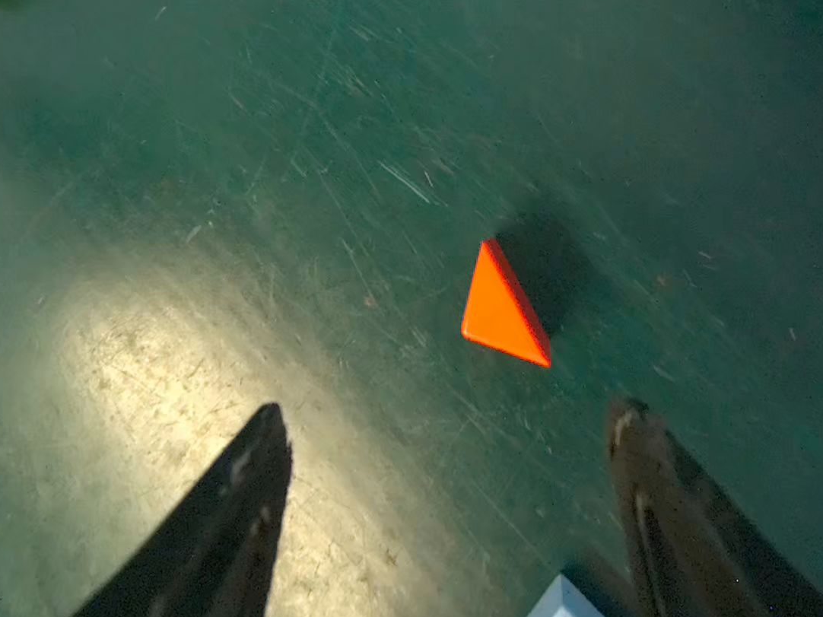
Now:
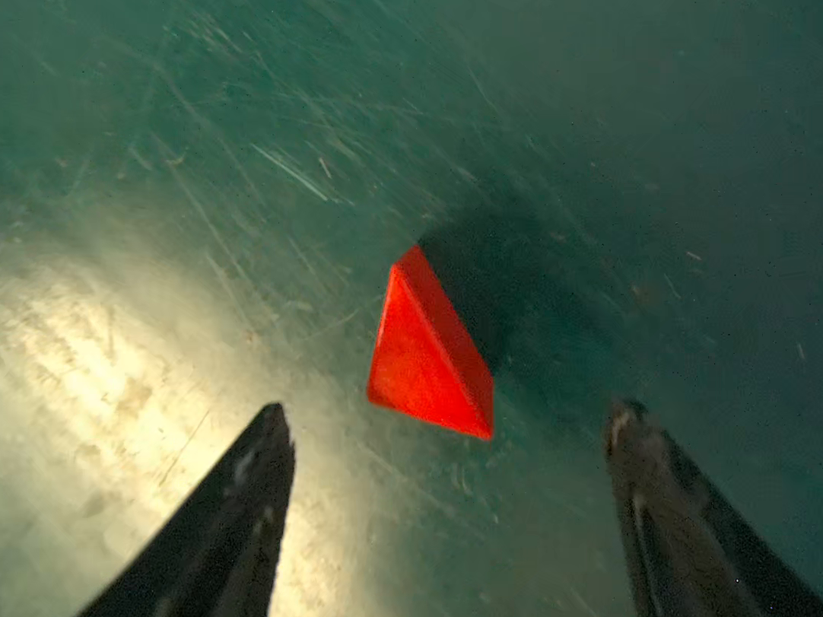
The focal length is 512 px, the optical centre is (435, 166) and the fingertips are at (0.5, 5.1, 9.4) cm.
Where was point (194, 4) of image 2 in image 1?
[340, 61]
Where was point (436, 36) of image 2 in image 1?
[512, 86]
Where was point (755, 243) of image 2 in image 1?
[754, 247]
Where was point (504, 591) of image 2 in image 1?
[555, 508]
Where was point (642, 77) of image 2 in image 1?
[665, 120]
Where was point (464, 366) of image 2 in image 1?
[529, 319]
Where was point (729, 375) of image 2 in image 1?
[735, 349]
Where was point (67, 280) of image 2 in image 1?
[244, 253]
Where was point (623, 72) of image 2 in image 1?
[651, 115]
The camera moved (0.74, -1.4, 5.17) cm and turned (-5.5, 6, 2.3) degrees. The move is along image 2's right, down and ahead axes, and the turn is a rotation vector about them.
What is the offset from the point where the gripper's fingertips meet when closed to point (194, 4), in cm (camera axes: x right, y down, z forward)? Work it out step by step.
Match in image 1: (340, 61)
Lens distortion: small
Without the rotation = (340, 61) rotated by (5.5, -6, -2.3) degrees = (275, 10)
Disparity in x = 275 - 194 = 81 px
Pixels from centre = 275 - 435 = -160 px
Depth = (focal length * move right - pixels from centre * move ahead) / disparity = (512 * 0.74 - (-160) * 5.17) / 81 = (378.88 - (-827.2)) / 81 = 1206.08 / 81 = 14.9 cm
Right of the camera ≈ -7.0 cm
Down from the camera ≈ -4.4 cm
From the fingertips = (right, down, depth) - fingertips = (-7.0, -4.4, 14.9) - (0.5, 5.1, 9.4) = (-7.5, -9.5, 5.5) cm
Would closing now pinch that exact spot? no
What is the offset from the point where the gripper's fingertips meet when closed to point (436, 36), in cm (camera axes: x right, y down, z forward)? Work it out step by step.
Match in image 1: (512, 86)
Lens distortion: small
Without the rotation = (512, 86) rotated by (5.5, -6, -2.3) degrees = (455, 34)
Disparity in x = 455 - 436 = 19 px
Pixels from centre = 455 - 435 = 20 px
Depth = (focal length * move right - pixels from centre * move ahead) / disparity = (512 * 0.74 - 20 * 5.17) / 19 = (378.88 - 103.4) / 19 = 275.48 / 19 = 14.5 cm
Right of the camera ≈ 0.0 cm
Down from the camera ≈ -3.4 cm
From the fingertips = (right, down, depth) - fingertips = (0.0, -3.4, 14.5) - (0.5, 5.1, 9.4) = (-0.5, -8.5, 5.1) cm
Would closing now pinch that exact spot? no
